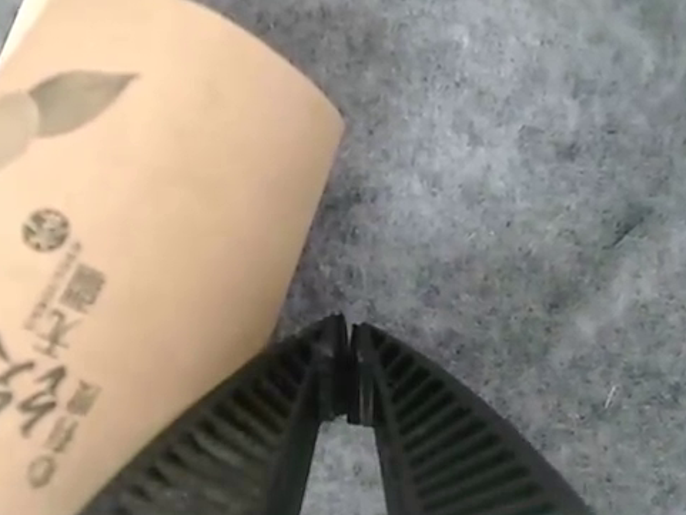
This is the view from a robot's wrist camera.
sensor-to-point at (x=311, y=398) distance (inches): 4.3
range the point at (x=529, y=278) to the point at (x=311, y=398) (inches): 2.5
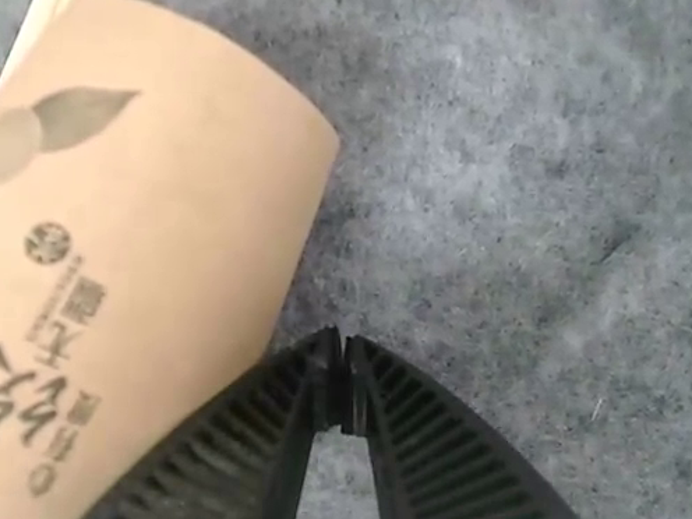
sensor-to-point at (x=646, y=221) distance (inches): 5.8
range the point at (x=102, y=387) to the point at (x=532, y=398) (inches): 3.8
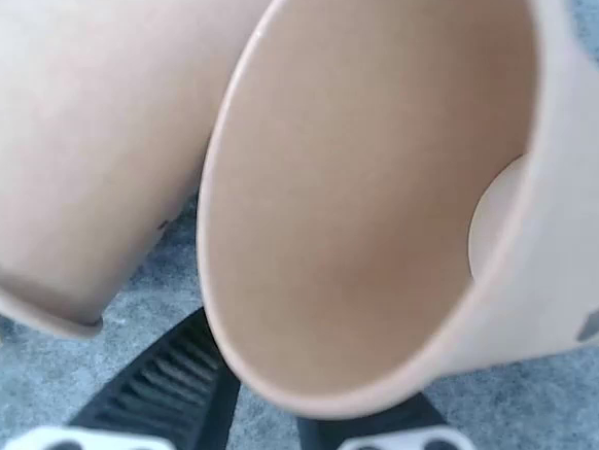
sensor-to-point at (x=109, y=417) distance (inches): 3.2
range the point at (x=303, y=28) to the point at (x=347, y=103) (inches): 1.0
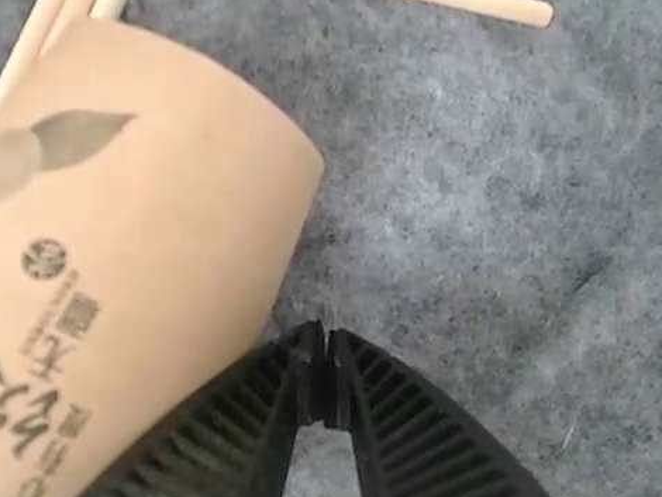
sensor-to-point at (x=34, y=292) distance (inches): 3.6
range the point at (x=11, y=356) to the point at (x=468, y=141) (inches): 4.3
